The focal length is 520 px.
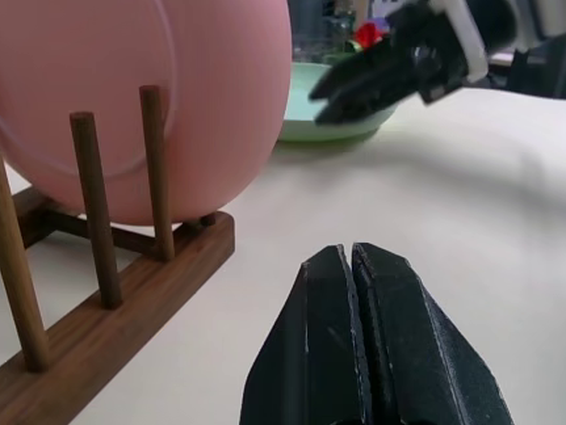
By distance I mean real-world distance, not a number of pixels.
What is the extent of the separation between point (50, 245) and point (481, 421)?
263 mm

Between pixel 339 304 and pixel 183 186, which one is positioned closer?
pixel 339 304

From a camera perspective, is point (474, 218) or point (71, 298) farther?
point (474, 218)

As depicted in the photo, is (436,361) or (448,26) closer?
(436,361)

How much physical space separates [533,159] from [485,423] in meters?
0.398

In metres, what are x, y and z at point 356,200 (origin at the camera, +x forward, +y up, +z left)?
(0.334, 0.008, -0.048)

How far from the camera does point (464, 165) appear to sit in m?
0.392

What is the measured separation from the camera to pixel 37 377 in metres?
0.172

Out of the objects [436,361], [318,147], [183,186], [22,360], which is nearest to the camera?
[436,361]

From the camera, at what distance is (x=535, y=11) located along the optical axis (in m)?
0.341

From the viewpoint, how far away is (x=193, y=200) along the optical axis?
23.5 cm

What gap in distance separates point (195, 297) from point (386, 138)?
0.256 meters

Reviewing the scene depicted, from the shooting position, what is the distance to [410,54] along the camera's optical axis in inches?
13.58

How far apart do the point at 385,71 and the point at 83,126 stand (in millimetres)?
239

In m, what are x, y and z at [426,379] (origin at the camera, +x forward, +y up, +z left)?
(0.062, -0.020, -0.017)

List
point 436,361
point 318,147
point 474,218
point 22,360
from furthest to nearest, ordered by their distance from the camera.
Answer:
point 318,147 → point 474,218 → point 22,360 → point 436,361

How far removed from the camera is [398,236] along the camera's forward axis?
0.297m

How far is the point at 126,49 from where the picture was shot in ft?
0.668

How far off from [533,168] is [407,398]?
1.254ft

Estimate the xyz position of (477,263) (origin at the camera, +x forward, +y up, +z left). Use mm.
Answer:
(275, -27, -105)

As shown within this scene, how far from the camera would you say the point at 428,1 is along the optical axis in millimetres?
329

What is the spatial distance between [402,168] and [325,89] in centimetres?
8.2

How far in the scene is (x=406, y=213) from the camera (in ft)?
1.053
